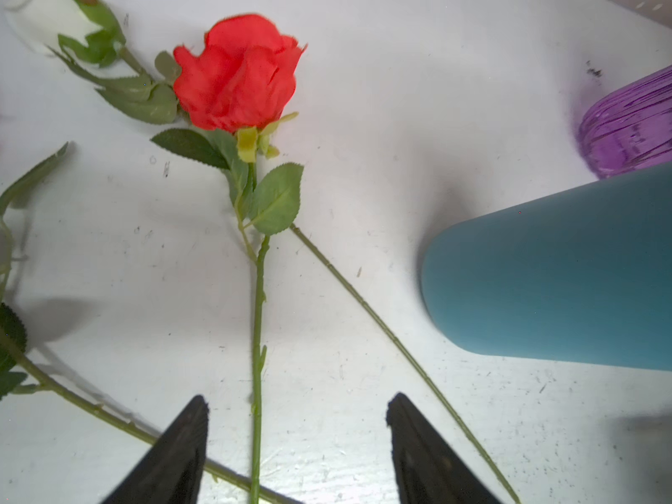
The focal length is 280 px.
[request] distance from fingertips to the blue vase located at (572, 279)? Answer in m.
[reply] Distance is 0.141 m.
